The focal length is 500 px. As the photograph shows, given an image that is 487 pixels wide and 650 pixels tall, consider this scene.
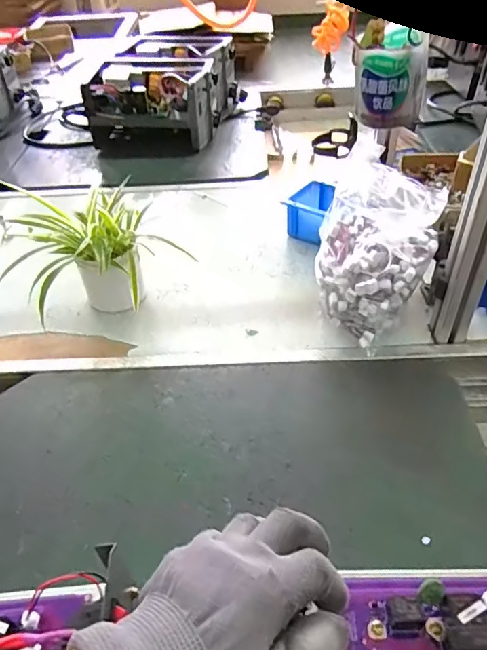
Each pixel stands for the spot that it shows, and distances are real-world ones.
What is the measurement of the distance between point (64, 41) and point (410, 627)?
2130 millimetres

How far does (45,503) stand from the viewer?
1.787 ft

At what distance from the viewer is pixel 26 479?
0.56 metres

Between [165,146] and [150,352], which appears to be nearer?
[150,352]

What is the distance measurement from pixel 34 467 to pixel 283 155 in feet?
3.32

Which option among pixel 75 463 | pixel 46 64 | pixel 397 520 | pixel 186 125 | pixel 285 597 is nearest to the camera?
pixel 285 597

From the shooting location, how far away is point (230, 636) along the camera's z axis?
229 millimetres

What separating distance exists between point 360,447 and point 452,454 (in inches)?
3.92

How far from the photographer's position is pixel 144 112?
1.15 meters

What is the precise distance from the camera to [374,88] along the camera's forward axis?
42.8cm

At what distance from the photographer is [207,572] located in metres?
0.25

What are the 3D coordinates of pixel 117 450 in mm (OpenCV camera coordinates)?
(-148, 148, 588)

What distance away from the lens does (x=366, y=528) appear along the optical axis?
1.668 ft

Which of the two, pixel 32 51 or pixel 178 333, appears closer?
pixel 178 333

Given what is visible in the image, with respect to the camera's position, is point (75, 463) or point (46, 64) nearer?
point (75, 463)

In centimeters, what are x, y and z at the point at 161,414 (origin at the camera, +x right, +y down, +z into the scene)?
(-10.3, 11.1, 62.3)

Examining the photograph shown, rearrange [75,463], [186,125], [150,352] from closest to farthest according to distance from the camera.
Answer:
[75,463]
[150,352]
[186,125]

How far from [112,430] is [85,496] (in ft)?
0.28

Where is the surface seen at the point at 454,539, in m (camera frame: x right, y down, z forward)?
(0.204, 0.207, 0.485)

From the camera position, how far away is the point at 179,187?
1035 mm

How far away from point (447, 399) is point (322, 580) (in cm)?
39.2

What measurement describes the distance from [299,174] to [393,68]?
2.865ft

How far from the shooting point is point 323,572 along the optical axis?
0.27 metres
